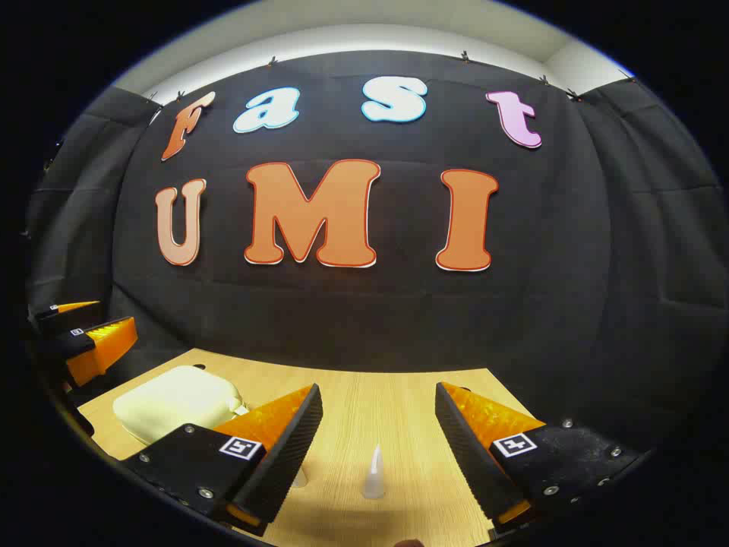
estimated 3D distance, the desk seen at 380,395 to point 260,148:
83.7 centimetres.
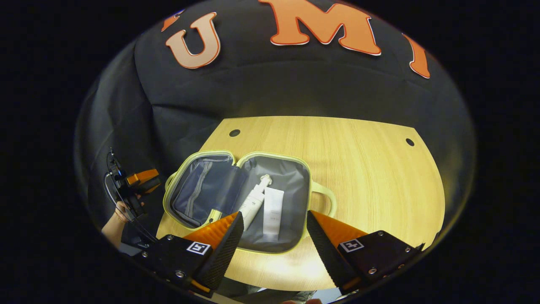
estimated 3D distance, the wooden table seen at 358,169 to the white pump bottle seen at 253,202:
35.3 centimetres.
